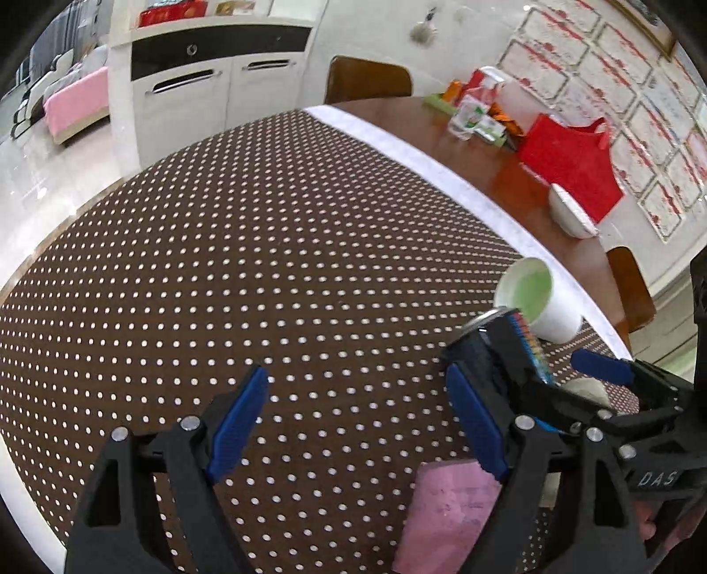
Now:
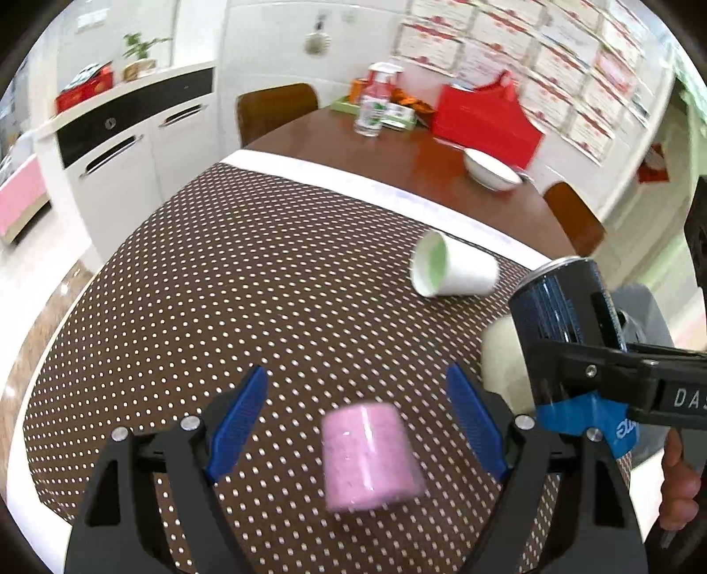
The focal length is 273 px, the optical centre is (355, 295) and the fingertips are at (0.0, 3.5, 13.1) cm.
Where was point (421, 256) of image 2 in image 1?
[512, 278]
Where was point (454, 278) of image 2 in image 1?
[544, 318]
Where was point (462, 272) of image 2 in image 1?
[554, 314]
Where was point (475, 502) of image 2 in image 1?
out of view
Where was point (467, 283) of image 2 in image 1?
[553, 327]
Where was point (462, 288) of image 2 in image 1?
[545, 331]
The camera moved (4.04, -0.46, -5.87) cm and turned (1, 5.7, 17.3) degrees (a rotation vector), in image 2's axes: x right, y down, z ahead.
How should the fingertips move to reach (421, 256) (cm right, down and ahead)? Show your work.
Match in image 1: (512, 278)
Lens distortion: too large to triangulate
Estimated depth ≈ 31.2 cm
Right of the camera ≈ 7.8 cm
Down from the camera ≈ -4.5 cm
From the fingertips = (right, down, depth) - fingertips = (7.8, -4.5, 31.2) - (0.0, 3.5, 13.1) = (7.8, -8.0, 18.1) cm
Between the fingers? no
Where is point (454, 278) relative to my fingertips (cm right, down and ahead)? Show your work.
Match in image 1: (544, 318)
Lens distortion: too large to triangulate
Estimated depth ≈ 26.8 cm
Right of the camera ≈ 10.2 cm
Down from the camera ≈ -1.7 cm
From the fingertips = (right, down, depth) - fingertips = (10.2, -1.7, 26.8) - (0.0, 3.5, 13.1) = (10.2, -5.2, 13.7) cm
Between the fingers? no
